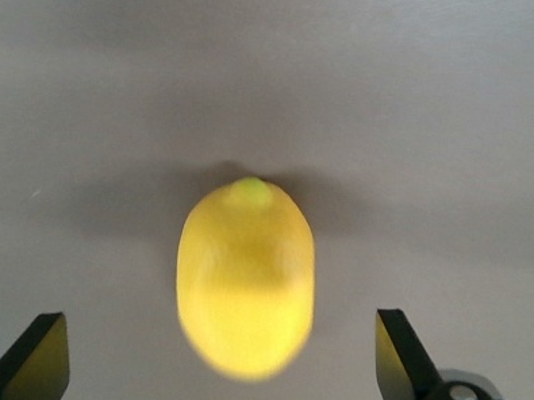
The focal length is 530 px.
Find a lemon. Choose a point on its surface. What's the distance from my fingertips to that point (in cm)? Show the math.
Where the fingertips would meet: pixel (221, 319), depth ≈ 16.4 cm
Lemon: pixel (246, 276), depth ≈ 20.1 cm
Forward = object depth − fingertip depth = 20.1 − 16.4 = 3.7 cm
Right of the fingertips ≈ 0.7 cm
Down from the fingertips ≈ -0.3 cm
Distance = √(forward² + right² + down²) = √(3.7² + 0.7² + (-0.3)²) = 3.8 cm
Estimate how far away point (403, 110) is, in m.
0.235
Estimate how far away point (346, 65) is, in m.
0.232
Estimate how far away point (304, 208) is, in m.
0.252
